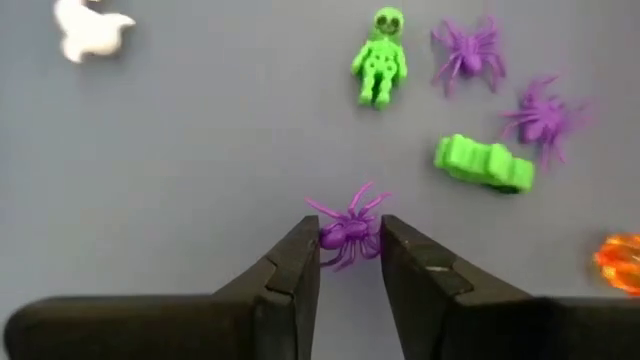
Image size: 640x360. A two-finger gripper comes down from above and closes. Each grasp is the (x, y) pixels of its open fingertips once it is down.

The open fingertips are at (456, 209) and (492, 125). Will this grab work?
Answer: Yes

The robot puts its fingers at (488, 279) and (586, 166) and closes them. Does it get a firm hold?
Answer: No

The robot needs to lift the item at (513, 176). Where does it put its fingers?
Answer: [[468, 213], [487, 122]]

